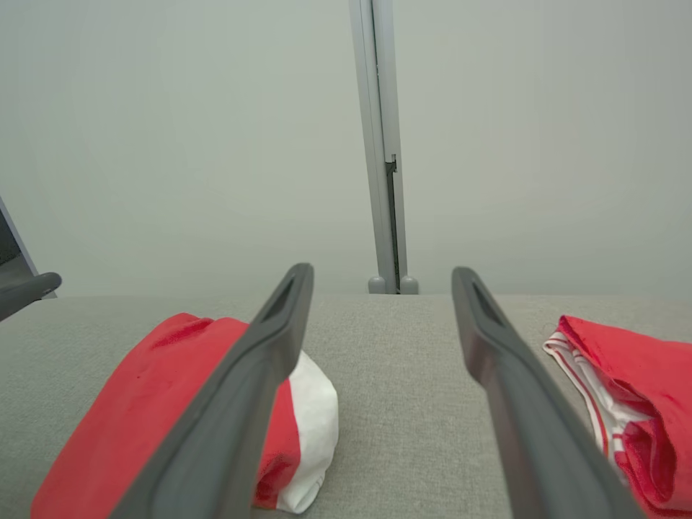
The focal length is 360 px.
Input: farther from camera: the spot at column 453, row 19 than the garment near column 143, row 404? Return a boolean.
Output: true
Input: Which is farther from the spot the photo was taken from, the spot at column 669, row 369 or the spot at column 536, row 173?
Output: the spot at column 536, row 173
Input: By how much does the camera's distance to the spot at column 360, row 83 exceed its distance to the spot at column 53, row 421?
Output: approx. 0.277 meters
